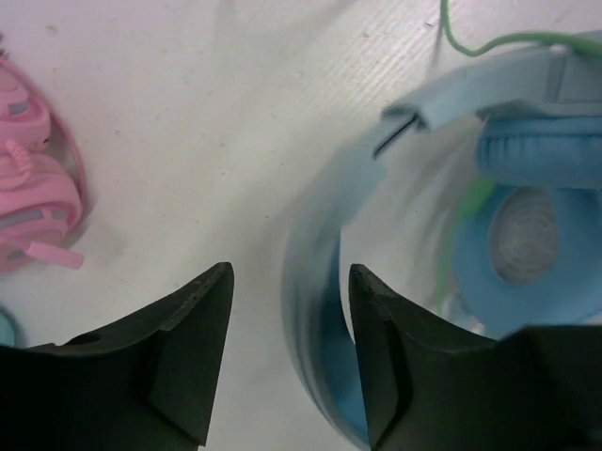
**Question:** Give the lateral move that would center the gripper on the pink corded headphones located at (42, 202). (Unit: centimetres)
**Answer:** 16.4 centimetres to the left

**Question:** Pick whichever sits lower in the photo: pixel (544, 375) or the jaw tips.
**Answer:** pixel (544, 375)

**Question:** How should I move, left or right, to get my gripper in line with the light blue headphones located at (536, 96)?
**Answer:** right

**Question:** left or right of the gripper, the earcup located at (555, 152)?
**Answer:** right

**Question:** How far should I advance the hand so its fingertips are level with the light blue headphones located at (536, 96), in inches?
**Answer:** ~0.7 inches

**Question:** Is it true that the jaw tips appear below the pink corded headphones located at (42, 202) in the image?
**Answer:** yes

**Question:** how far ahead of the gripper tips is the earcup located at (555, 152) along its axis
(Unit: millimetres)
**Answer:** ~7 millimetres

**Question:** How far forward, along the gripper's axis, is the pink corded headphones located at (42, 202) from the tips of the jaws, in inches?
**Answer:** ~3.2 inches

